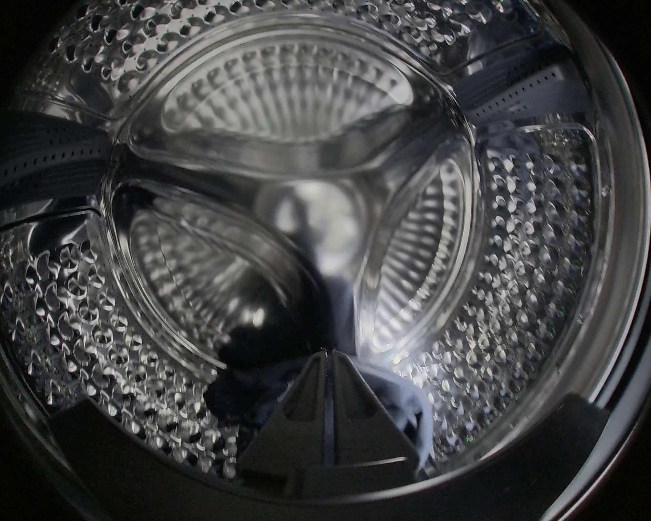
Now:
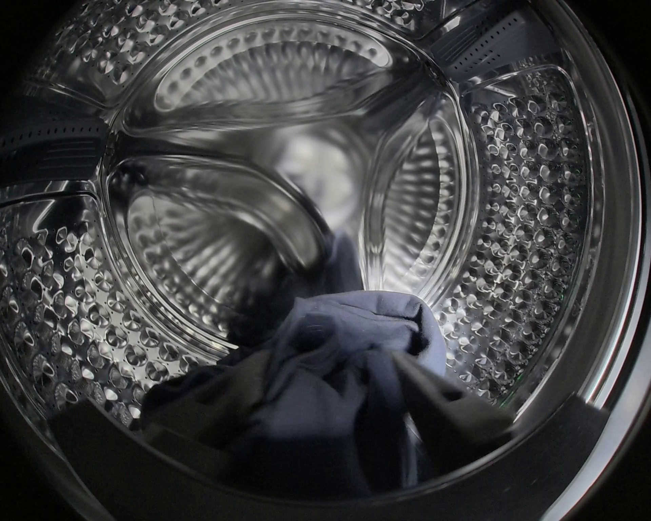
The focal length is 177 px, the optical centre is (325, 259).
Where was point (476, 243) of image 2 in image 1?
[470, 291]
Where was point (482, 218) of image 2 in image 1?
[480, 268]
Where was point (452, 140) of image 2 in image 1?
[461, 185]
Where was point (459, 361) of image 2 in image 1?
[436, 404]
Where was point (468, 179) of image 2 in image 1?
[472, 225]
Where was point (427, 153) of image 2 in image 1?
[434, 197]
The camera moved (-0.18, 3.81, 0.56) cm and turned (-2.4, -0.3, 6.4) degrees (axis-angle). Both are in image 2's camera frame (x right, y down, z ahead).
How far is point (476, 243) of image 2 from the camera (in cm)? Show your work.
In image 1: (470, 291)
Lens distortion: too large to triangulate
Depth by eye ≈ 21.7 cm
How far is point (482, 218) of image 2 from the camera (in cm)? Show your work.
In image 1: (480, 268)
Lens distortion: too large to triangulate
Depth by eye ≈ 20.6 cm
